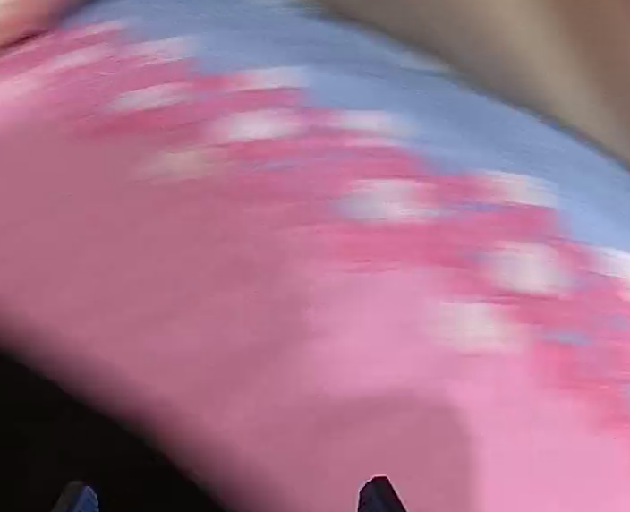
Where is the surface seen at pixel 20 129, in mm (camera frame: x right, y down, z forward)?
(-204, -98, 347)

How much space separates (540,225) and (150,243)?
22.0cm

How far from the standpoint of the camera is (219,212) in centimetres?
29.7

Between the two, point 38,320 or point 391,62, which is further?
point 391,62

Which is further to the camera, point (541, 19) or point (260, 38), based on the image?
point (260, 38)

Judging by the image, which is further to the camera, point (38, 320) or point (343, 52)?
point (343, 52)

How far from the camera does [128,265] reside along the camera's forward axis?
270 mm

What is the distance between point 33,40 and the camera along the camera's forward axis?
43.2cm

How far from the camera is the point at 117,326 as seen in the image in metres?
0.247

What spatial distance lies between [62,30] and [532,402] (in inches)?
18.58

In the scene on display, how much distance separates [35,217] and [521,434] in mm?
282

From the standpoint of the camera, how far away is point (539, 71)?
0.353 meters

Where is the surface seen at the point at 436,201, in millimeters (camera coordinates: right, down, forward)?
(70, -32, 312)

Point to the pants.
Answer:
(49,479)

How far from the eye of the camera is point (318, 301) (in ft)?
0.864

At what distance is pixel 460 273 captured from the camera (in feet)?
0.919

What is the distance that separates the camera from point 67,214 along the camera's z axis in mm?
293

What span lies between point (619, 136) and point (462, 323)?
0.209 metres
